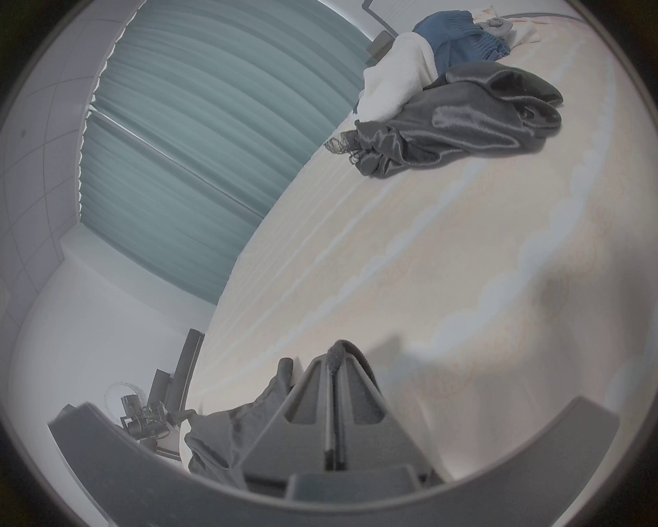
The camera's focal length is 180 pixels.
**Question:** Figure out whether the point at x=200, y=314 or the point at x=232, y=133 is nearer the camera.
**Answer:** point at x=232, y=133

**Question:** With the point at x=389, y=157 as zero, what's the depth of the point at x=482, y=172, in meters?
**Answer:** -0.082

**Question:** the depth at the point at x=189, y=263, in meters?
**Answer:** 1.760

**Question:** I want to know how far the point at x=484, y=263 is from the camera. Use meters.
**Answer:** 0.077

